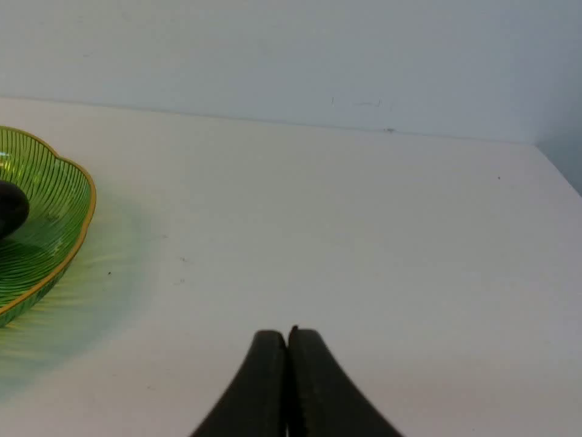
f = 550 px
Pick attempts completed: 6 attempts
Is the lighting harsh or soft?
The lighting is soft and fairly even.
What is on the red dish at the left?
The dish is green, not red, and a dark rounded object is in it.
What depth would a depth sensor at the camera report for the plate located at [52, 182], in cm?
39.1 centimetres
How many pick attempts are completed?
6 attempts
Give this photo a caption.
A green dish holding a dark object sits at the left edge of a mostly empty pale table.
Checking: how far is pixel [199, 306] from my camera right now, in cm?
33.7 centimetres
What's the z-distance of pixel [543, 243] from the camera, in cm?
45.4 centimetres
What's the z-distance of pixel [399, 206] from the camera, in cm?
47.4 centimetres
